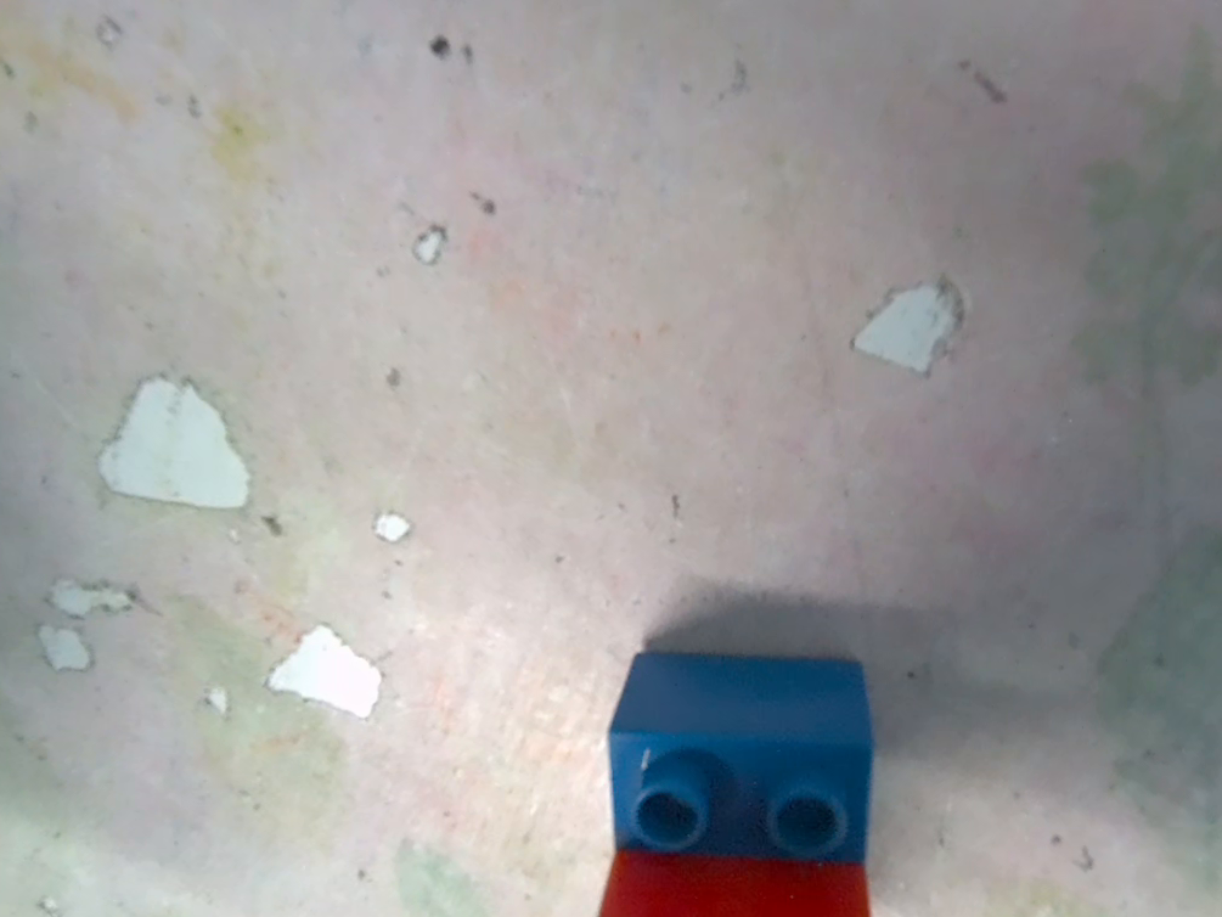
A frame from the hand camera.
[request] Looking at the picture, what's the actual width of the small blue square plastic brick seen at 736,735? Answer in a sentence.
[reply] A gripper closing on the small blue square plastic brick seen at 736,735 needs an opening of about 3.1 cm.
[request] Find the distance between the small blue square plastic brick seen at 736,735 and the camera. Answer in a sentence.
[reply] The small blue square plastic brick seen at 736,735 sits 9.7 cm from the camera.
